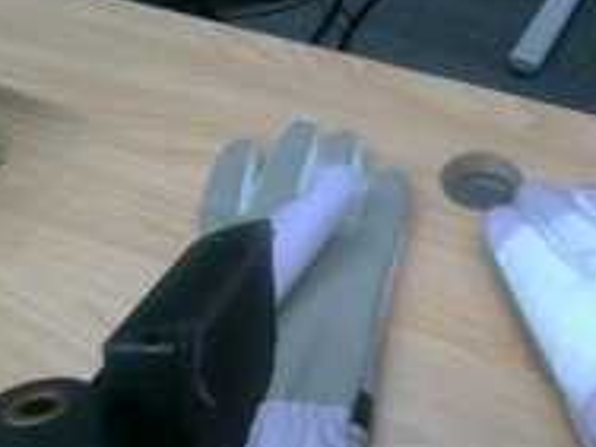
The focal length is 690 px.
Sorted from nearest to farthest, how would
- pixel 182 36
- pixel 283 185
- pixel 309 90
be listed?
pixel 283 185
pixel 309 90
pixel 182 36

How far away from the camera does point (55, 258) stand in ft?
1.32

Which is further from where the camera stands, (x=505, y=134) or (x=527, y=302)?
(x=505, y=134)

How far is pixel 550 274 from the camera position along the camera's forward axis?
31.2 cm

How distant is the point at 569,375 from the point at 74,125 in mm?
351

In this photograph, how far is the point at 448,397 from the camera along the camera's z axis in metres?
0.31

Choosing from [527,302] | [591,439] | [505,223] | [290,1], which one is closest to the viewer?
[591,439]

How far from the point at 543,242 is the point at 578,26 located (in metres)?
1.39

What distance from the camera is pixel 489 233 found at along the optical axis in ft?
1.13

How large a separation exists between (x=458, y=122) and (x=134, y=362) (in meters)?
0.40

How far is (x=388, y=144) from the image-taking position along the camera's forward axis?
0.44 m

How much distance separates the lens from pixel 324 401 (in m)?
0.29

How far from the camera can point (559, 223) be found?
1.092 ft

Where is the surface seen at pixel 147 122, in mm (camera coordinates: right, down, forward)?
(-96, -67, 476)

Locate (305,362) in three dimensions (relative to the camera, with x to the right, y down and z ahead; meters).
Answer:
(0.004, 0.062, 0.308)

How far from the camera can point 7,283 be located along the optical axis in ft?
1.29

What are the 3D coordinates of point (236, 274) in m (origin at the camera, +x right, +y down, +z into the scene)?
(-0.007, 0.006, 0.084)

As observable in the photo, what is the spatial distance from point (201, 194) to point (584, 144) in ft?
0.79

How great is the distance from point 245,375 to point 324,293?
0.815 ft

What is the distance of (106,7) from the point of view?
57.5 cm

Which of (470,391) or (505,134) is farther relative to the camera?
(505,134)

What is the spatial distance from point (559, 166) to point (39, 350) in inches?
12.07

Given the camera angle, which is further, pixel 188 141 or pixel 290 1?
pixel 290 1
